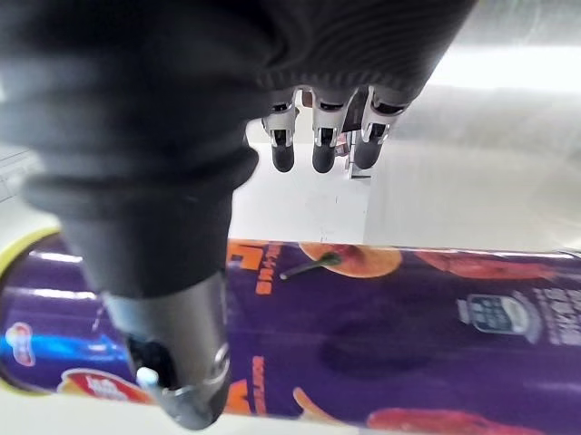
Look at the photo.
- Give the range difference of the spot at pixel (373,118) relative to the spot at pixel (527,343). (in cm) No need to be exact.
- 6 cm
- Quick one: the spot at pixel (83,342) or the spot at pixel (412,72), which is farther out from the camera?
- The spot at pixel (83,342)
- How far into the scene is the spot at pixel (179,389), counting from the camera? (in cm) No need to be exact.
- 8 cm
- In this picture, how far from the camera is the spot at pixel (439,381)? (in cm) No need to be exact.
- 9 cm
- At what distance from the camera does the spot at pixel (207,398) appear? (in cm) No need to be exact.
- 8 cm
- Checking: how far is the spot at pixel (527,343) from the spot at pixel (373,118)? (in cm) No need to be exact.
- 12 cm
- Work out how far the spot at pixel (83,342) is from the spot at pixel (179,389). (in cm) No need to be exact.
- 5 cm
